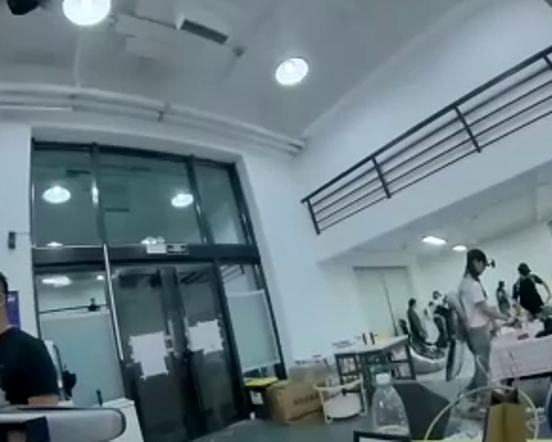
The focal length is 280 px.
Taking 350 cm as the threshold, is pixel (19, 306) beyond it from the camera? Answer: No
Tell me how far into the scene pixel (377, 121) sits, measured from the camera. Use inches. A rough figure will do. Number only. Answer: 198
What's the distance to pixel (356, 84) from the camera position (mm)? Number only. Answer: 5303
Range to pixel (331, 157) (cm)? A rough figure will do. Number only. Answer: 558
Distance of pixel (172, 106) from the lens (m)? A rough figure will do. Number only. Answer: 4.08
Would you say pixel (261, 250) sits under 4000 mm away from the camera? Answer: No
